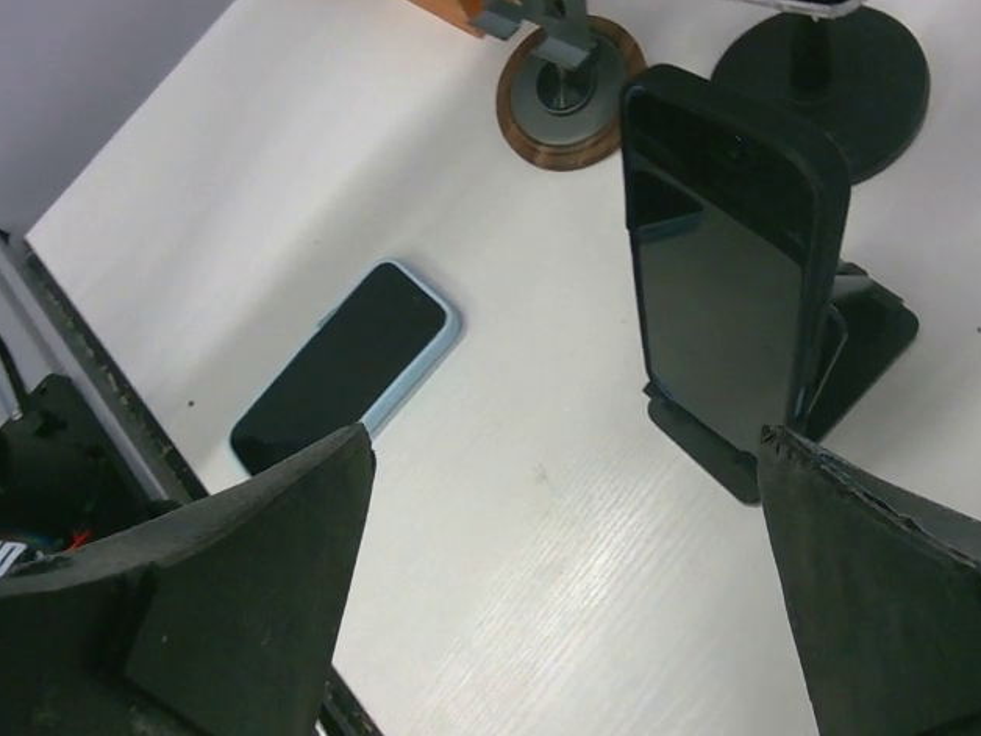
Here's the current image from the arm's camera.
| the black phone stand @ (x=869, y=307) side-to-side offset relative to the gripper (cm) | 14 to the right |
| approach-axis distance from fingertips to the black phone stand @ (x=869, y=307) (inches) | 5 |
